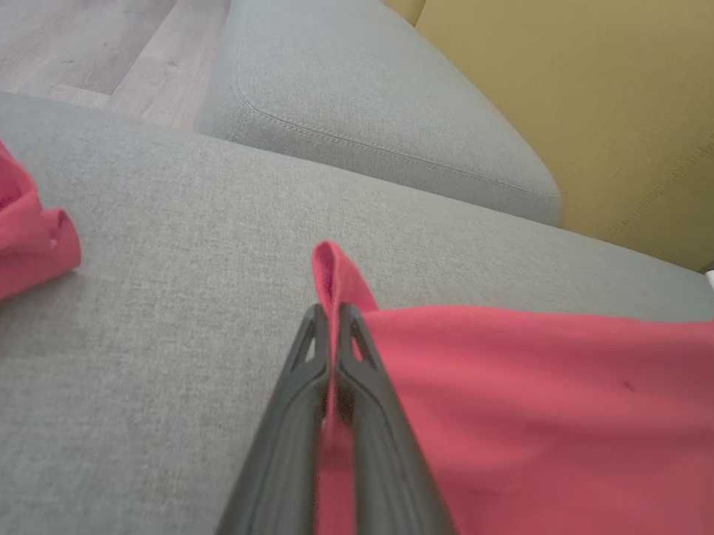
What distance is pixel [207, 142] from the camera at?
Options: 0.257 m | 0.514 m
0.257 m
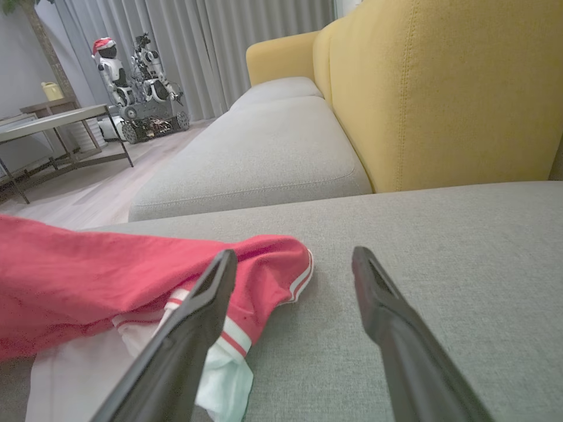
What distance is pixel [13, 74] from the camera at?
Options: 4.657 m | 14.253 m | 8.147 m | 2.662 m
2.662 m
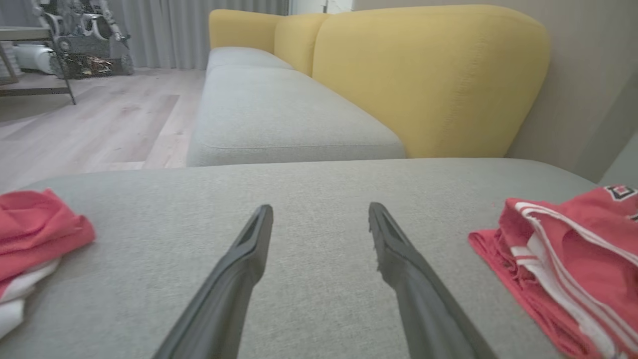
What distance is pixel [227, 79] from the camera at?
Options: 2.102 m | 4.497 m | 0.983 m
0.983 m
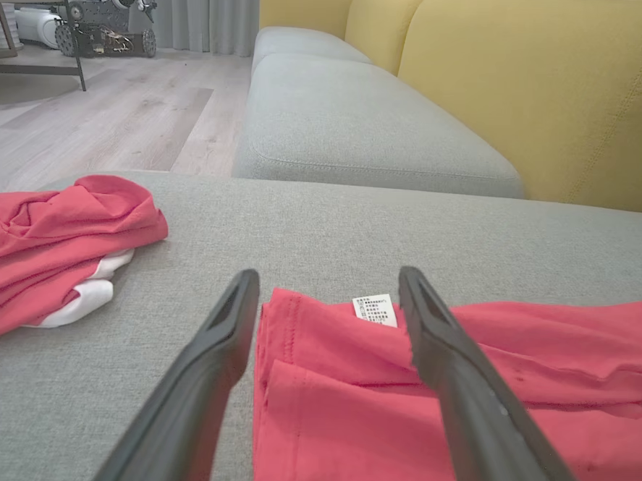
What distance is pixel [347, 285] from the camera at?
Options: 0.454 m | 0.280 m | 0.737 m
0.280 m
